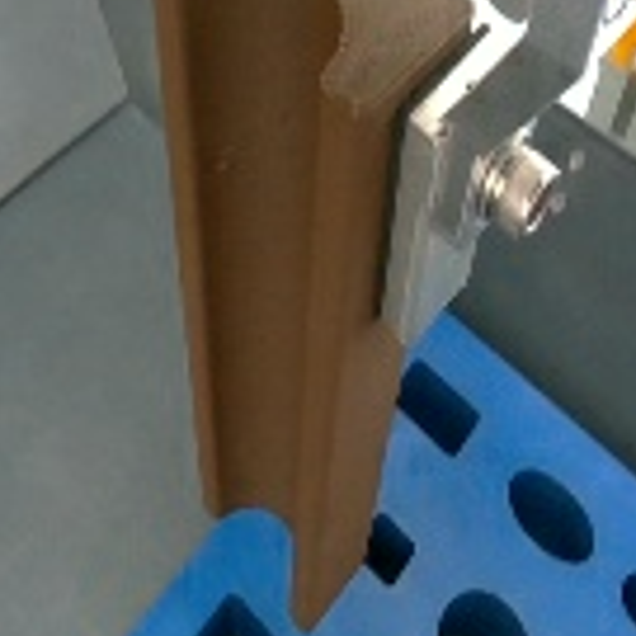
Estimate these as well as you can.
Which object has the greater depth, pixel column 252, row 581 or pixel column 548, row 242? Answer in a sentence.
Answer:
Of pixel column 252, row 581 and pixel column 548, row 242, the more remote from the camera is pixel column 548, row 242.
Estimate the camera's range to pixel column 7, row 355. I need it in centimetres. Answer in a sentence.
Answer:
From the lens, pixel column 7, row 355 is about 45.0 centimetres away.
How far away does pixel column 591, row 233 sit from the point where this was shot in centimetres? Answer in a sentence.
Answer:
In this image, the depth of pixel column 591, row 233 is roughly 37.8 centimetres.
Estimate the camera's range to pixel column 73, row 2. I need it in centimetres. Answer in a sentence.
Answer:
Along the camera's viewing axis, pixel column 73, row 2 is 53.7 centimetres out.
